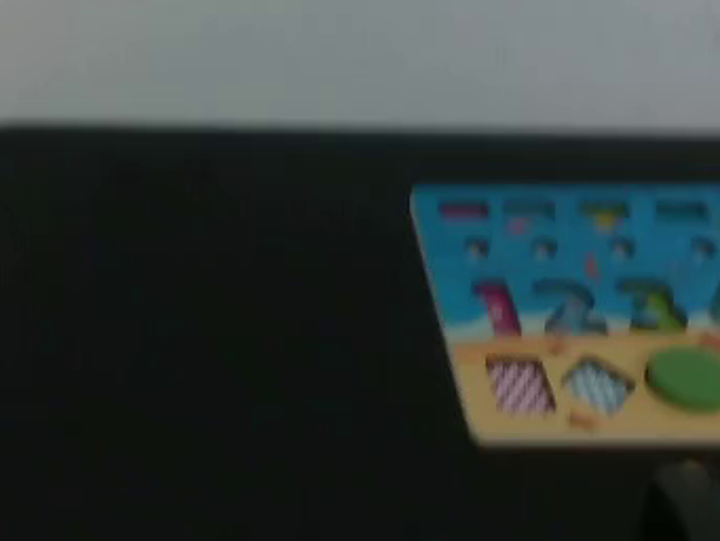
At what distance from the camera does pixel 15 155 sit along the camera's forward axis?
70.1cm

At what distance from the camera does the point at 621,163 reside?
2.427 feet

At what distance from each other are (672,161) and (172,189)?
0.28 m

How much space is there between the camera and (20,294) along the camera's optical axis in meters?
0.60

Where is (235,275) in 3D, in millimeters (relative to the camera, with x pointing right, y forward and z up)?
(-61, 631, -3)

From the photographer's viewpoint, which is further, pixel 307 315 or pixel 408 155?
pixel 408 155

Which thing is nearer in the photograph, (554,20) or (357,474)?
(357,474)

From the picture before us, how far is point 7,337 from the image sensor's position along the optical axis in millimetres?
578

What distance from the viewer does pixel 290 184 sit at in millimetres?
701

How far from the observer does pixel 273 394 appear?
0.56 m

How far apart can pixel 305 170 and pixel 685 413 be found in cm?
24.8

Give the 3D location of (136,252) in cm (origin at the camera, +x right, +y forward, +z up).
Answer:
(-11.2, 63.8, 0.9)

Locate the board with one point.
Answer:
[674, 241]

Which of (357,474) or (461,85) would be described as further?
(461,85)

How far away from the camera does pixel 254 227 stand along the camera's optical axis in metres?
0.67

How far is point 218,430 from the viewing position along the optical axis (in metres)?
0.54

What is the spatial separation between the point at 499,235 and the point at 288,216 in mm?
110

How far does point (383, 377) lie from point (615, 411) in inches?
3.99
